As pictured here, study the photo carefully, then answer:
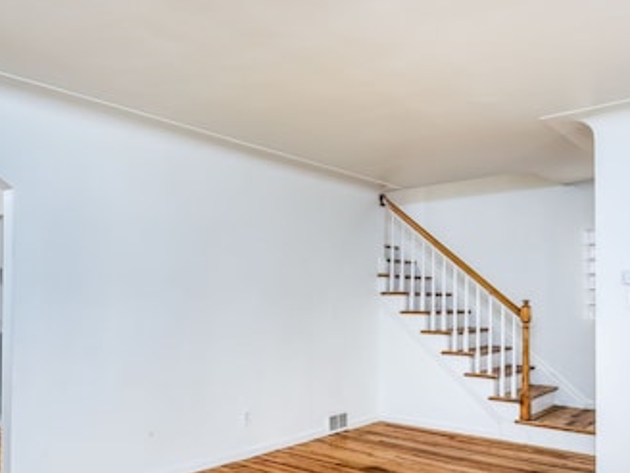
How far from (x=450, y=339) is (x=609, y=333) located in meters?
2.09

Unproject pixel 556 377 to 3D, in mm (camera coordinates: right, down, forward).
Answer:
(2504, 1499, 6224)

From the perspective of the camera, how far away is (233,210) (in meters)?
4.84

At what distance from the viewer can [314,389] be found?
548 centimetres

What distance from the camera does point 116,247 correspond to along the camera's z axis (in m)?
3.93

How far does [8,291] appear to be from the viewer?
3340 millimetres

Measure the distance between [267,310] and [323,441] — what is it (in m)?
1.39

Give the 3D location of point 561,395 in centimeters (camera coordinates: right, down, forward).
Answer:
(254, 167, 616)

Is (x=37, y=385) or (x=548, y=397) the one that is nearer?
(x=37, y=385)

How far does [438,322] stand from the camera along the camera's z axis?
20.4 feet

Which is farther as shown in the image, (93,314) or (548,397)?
(548,397)

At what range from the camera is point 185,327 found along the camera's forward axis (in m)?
4.34

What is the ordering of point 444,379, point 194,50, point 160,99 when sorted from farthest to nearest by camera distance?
point 444,379 > point 160,99 > point 194,50

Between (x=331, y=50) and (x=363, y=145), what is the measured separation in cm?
184

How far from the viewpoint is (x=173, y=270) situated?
4.30m

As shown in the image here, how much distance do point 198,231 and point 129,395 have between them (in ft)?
4.43

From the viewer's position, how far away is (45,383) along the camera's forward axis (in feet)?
11.2

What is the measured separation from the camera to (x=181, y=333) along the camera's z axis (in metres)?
4.30

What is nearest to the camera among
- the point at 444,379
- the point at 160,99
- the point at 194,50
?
the point at 194,50

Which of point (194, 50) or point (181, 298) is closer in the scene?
point (194, 50)

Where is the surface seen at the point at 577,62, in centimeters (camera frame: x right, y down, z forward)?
(132, -87, 322)

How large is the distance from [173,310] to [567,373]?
13.8 feet

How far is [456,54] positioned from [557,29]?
1.49 ft
